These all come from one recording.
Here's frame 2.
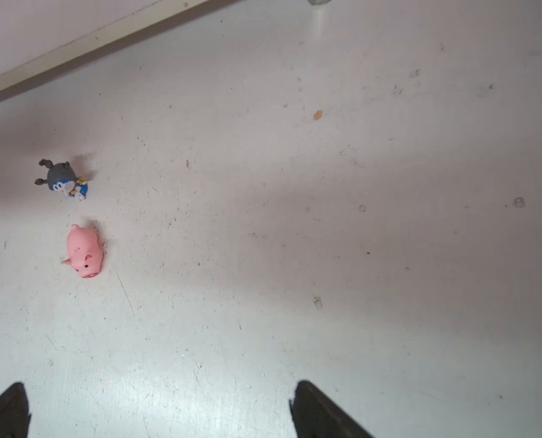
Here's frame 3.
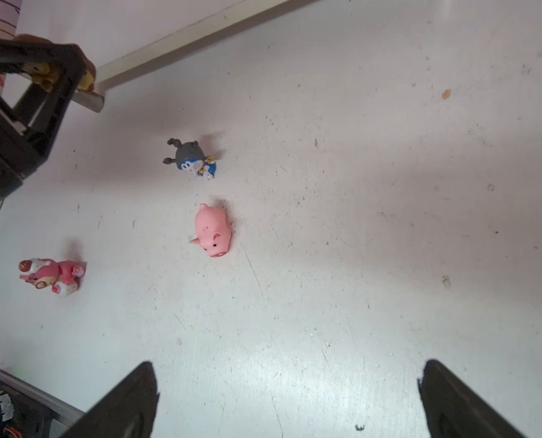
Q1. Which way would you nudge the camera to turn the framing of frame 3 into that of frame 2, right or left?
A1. right

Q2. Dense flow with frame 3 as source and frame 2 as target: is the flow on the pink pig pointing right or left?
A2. left

